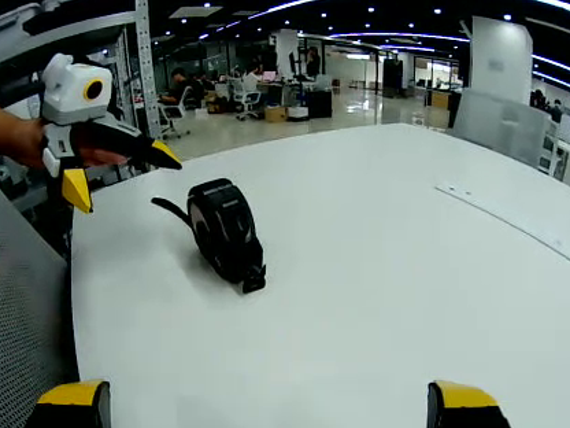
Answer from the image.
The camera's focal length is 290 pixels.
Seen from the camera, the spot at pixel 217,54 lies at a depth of 544.3 centimetres.
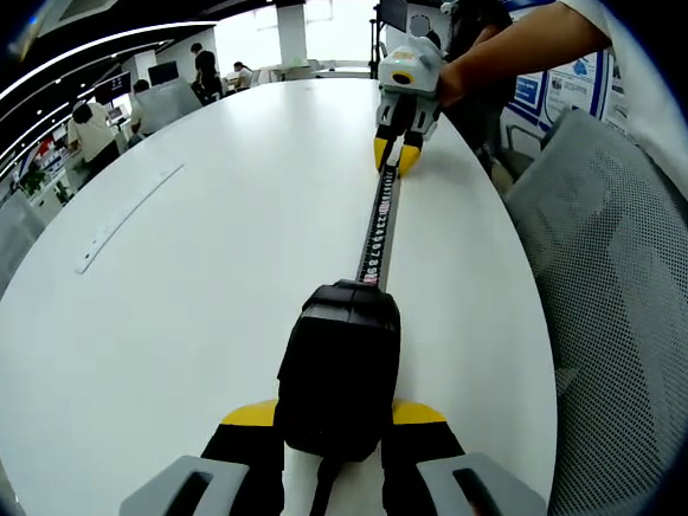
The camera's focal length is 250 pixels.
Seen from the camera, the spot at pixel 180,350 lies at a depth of 16.1 centimetres.
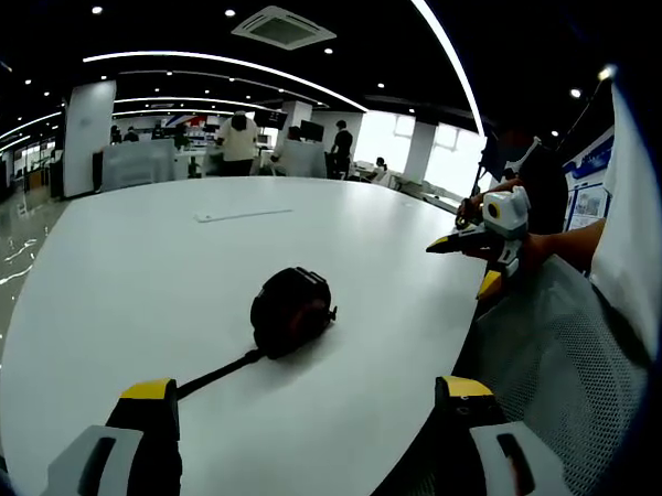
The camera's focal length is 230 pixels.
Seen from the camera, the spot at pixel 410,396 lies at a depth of 20.6 centimetres.
